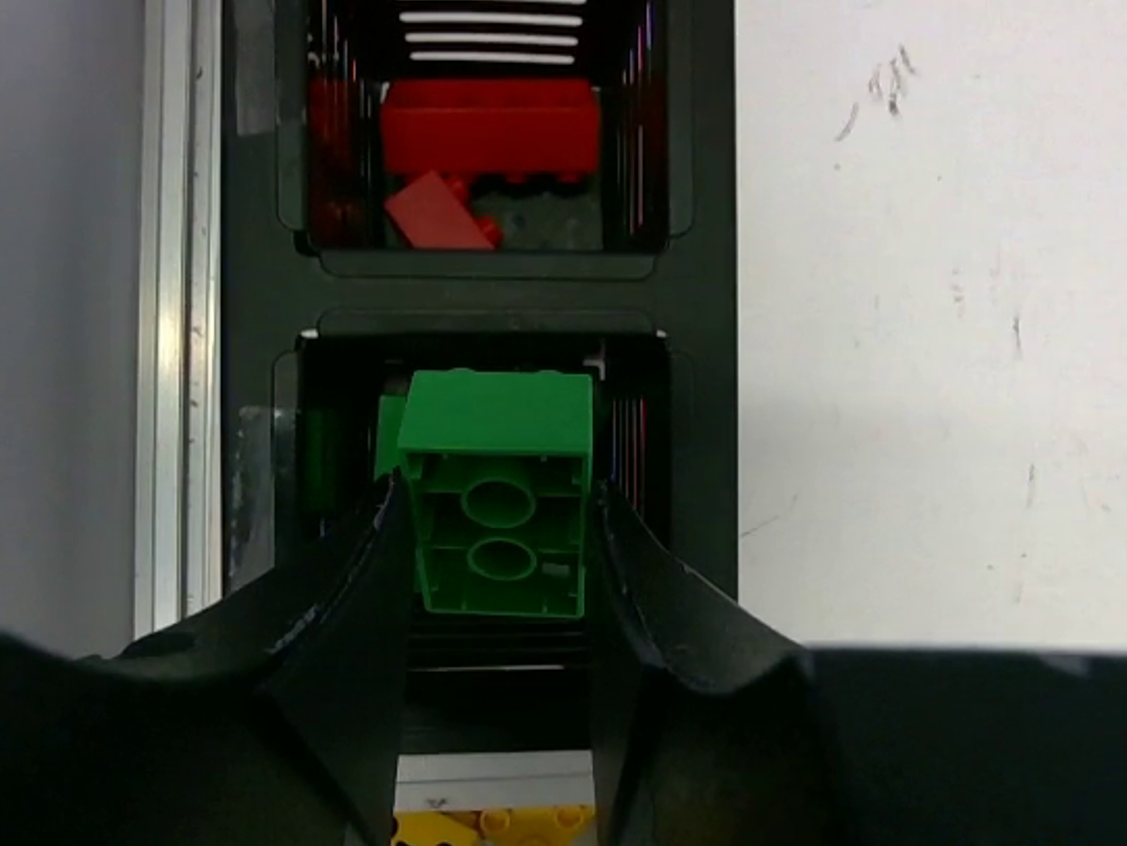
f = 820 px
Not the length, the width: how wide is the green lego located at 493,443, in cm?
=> Around 3.0 centimeters
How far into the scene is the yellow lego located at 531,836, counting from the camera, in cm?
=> Around 25.2 centimeters
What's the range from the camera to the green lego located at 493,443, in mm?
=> Around 132 millimeters
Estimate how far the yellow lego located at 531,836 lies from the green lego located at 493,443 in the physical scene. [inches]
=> Around 7.0 inches
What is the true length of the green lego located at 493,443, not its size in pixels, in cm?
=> Around 4.4 centimeters
